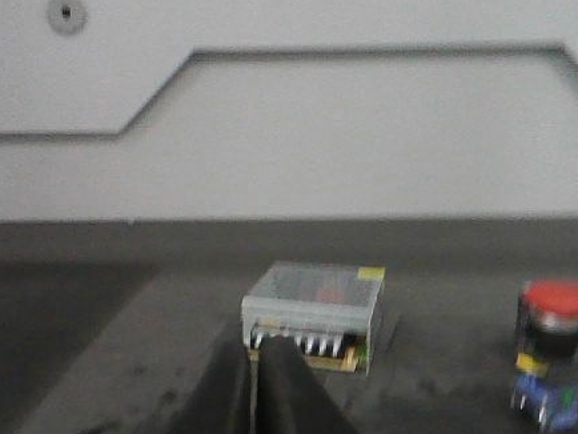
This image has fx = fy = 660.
[request] what is distance of the spot at (x=148, y=394) to the camera
Tell me briefly.
[reply] Roughly 16.8 inches.
[request] Depth check: is the spot at (x=37, y=322) in front of the spot at (x=215, y=180) from the camera's point of view?
[reply] yes
[request] How far away from the viewer does the spot at (x=481, y=230) sit? Tell me briefly.
[reply] Roughly 35.6 inches.
